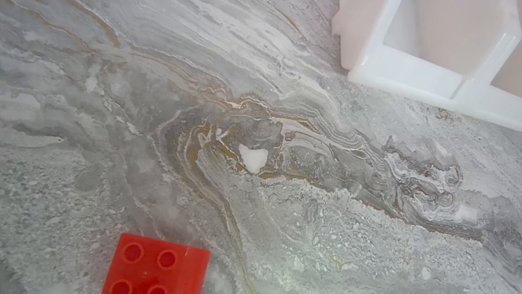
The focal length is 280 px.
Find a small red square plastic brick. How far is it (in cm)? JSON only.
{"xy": [156, 274], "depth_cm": 14.4}
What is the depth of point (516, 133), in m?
0.350
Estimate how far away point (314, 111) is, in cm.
22.4
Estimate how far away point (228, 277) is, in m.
0.175
